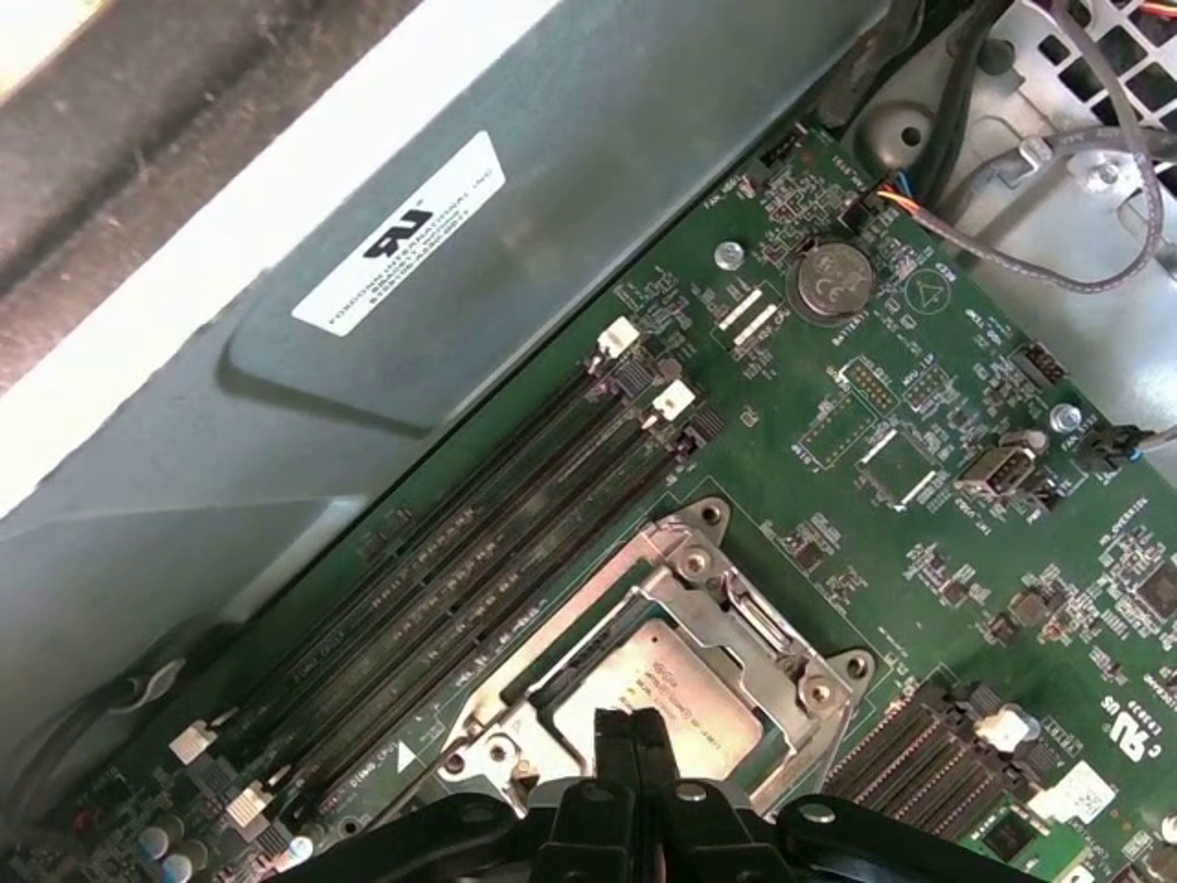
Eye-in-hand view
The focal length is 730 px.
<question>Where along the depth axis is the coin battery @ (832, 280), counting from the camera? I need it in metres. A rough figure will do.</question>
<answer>0.19 metres</answer>
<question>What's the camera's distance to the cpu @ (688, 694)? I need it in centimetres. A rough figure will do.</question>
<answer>18 centimetres</answer>
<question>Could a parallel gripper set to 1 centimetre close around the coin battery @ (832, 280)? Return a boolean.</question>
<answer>false</answer>
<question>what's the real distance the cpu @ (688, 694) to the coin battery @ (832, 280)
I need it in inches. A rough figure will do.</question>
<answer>4 inches</answer>
